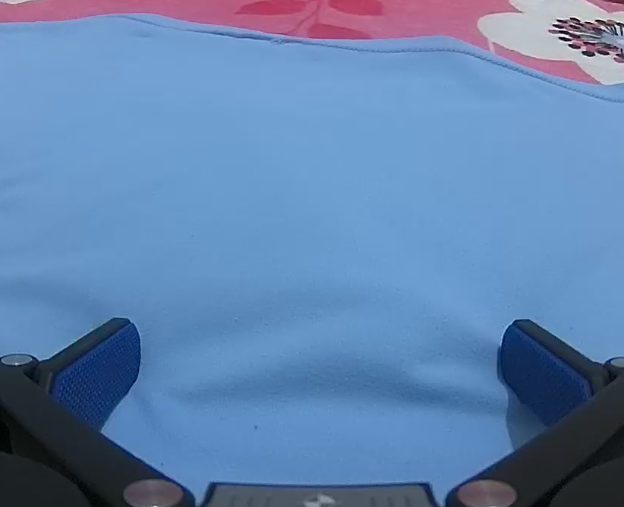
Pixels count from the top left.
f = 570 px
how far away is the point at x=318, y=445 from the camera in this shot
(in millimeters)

125 mm.

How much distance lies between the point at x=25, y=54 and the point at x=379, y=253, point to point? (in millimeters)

249 mm.

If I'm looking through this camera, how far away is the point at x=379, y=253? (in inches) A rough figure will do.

7 in.

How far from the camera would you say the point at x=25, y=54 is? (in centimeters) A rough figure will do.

29 cm.

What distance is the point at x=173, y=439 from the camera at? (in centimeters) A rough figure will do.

12 cm.

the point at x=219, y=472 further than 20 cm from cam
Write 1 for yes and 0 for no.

0

